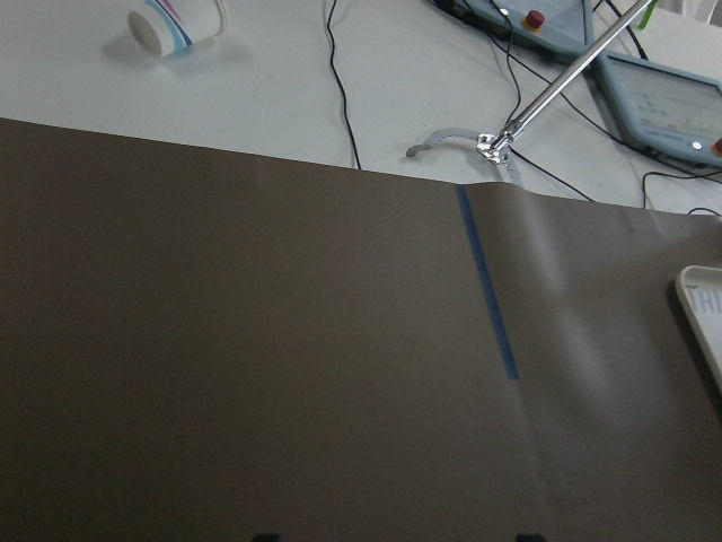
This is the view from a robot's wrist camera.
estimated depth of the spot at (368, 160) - 53 cm
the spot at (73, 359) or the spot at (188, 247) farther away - the spot at (188, 247)
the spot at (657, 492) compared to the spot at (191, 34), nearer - the spot at (657, 492)
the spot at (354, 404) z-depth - 34 cm
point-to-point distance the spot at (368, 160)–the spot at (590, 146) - 33 cm
